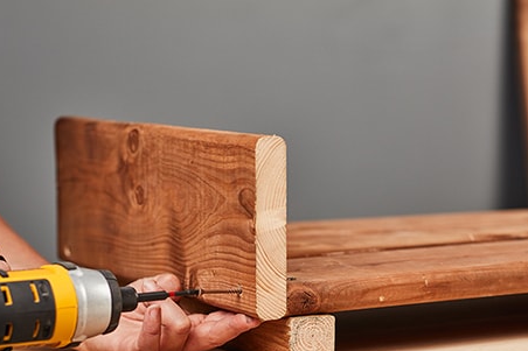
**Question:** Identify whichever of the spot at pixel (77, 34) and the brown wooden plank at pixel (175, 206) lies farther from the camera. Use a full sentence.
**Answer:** Between the spot at pixel (77, 34) and the brown wooden plank at pixel (175, 206), the greater distance from the camera belongs to the spot at pixel (77, 34).

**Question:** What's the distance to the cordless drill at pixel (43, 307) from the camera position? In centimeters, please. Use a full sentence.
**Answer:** The cordless drill at pixel (43, 307) lies at roughly 141.2 centimeters from the camera.

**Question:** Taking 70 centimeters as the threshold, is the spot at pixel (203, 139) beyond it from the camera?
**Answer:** yes

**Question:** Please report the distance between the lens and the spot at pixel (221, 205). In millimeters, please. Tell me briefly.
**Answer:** The depth of the spot at pixel (221, 205) is 1577 millimeters.

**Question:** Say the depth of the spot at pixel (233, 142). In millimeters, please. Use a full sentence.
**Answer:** The z-distance from the camera to the spot at pixel (233, 142) is 1552 millimeters.

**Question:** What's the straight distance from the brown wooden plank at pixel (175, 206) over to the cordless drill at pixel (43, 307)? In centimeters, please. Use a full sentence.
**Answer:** The distance from the brown wooden plank at pixel (175, 206) to the cordless drill at pixel (43, 307) is 26.8 centimeters.

